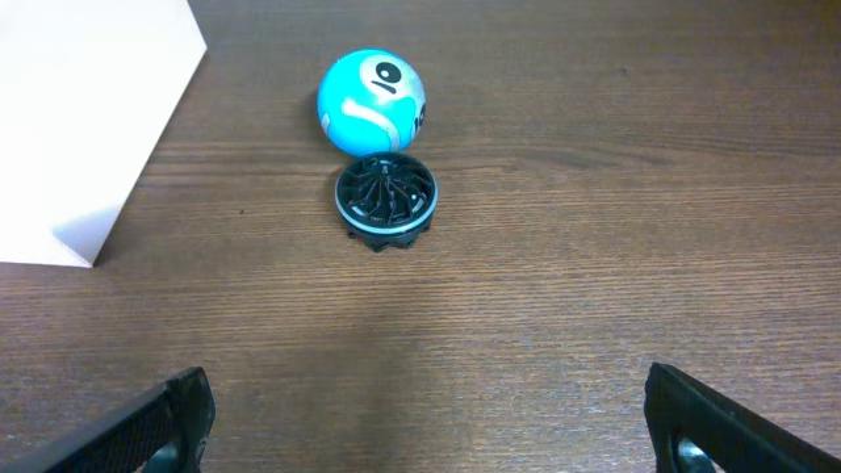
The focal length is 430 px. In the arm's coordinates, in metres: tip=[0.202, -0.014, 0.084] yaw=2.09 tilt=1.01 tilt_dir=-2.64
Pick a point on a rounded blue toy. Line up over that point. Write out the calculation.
Rounded blue toy: at (372, 97)
Going straight down, the gripper lands at: (412, 449)
Gap right in the picture ≈ -0.022 m
Gap up in the picture ≈ 0.153 m
Picture right, in the arm's axes = (cos(yaw), sin(yaw)) = (cos(2.09), sin(2.09)) = (-0.496, 0.868)
Picture up, in the arm's axes = (-sin(yaw), cos(yaw)) = (-0.868, -0.496)
Move = gap right · picture right + gap up · picture up = -0.022 · (-0.496, 0.868) + 0.153 · (-0.868, -0.496) = (-0.122, -0.095) m
Target = tip + move = (0.202, -0.014) + (-0.122, -0.095) = (0.080, -0.109) m
Length of the move = √((-0.122)² + (-0.095)²) = 0.155 m
Lined up before moving (within 0.02 m)? 0.155 ≥ 0.02, so no
